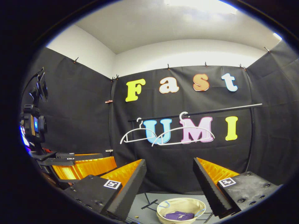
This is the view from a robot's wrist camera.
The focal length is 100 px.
How much more depth does the spot at column 158, row 55 have than the spot at column 212, row 80, in centimetres? Leave out the unit. 63.1
Tell me how far into the scene the spot at column 127, row 157 sits, measured from the camera. (in centimetres) Leave out the unit. 106.6
Check whether the distance from the camera to the spot at column 222, row 84 exceeds 210 centimetres. Yes or no? no
The spot at column 196, row 47 is how far from the camera, in centimetres? Leave out the unit. 135.4
does the spot at column 234, row 85 sit further than 40 centimetres away from the lens
Yes or no? yes
